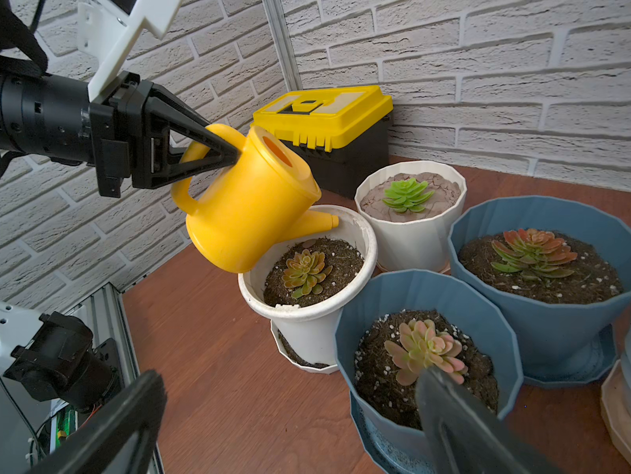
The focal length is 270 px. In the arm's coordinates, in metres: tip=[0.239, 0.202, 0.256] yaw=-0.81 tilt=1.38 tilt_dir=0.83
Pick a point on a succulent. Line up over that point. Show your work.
Succulent: at (304, 272)
Going straight down, the gripper lands: below the image
Offset right in the image ≈ -0.037 m
Offset up in the image ≈ 0.187 m
Image right, in the arm's axes = (cos(yaw), sin(yaw)) = (cos(-0.81), sin(-0.81)) = (0.689, -0.724)
Image up, in the arm's axes = (-sin(yaw), cos(yaw)) = (0.724, 0.689)
Move = offset right * image right + offset up * image up = -0.037 * (0.689, -0.724) + 0.187 * (0.724, 0.689) = (0.110, 0.156) m
Goal = tip + move = (0.239, 0.202) + (0.110, 0.156) = (0.349, 0.358) m
Distance to move = sqrt(0.110^2 + 0.156^2) = 0.191 m
Lined up already (within 0.02 m)? 0.191 >= 0.02, so no
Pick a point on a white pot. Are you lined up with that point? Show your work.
White pot: at (308, 328)
Going straight down, the gripper lands: below the image
Offset right in the image ≈ -0.038 m
Offset up in the image ≈ 0.121 m
Image right, in the arm's axes = (cos(yaw), sin(yaw)) = (cos(-0.81), sin(-0.81)) = (0.689, -0.724)
Image up, in the arm's axes = (-sin(yaw), cos(yaw)) = (0.724, 0.689)
Move = offset right * image right + offset up * image up = -0.038 * (0.689, -0.724) + 0.121 * (0.724, 0.689) = (0.061, 0.111) m
Goal = tip + move = (0.239, 0.202) + (0.061, 0.111) = (0.300, 0.313) m
Distance to move = sqrt(0.061^2 + 0.111^2) = 0.127 m
Lined up (within 0.02 m)? 0.127 >= 0.02, so no
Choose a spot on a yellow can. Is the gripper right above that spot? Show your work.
Yellow can: at (251, 205)
Going straight down, the gripper lands: below the image
Offset right in the image ≈ -0.054 m
Offset up in the image ≈ 0.173 m
Image right, in the arm's axes = (cos(yaw), sin(yaw)) = (cos(-0.81), sin(-0.81)) = (0.689, -0.724)
Image up, in the arm's axes = (-sin(yaw), cos(yaw)) = (0.724, 0.689)
Move = offset right * image right + offset up * image up = -0.054 * (0.689, -0.724) + 0.173 * (0.724, 0.689) = (0.088, 0.158) m
Goal = tip + move = (0.239, 0.202) + (0.088, 0.158) = (0.327, 0.360) m
Distance to move = sqrt(0.088^2 + 0.158^2) = 0.181 m
Lined up (within 0.02 m)? 0.181 >= 0.02, so no
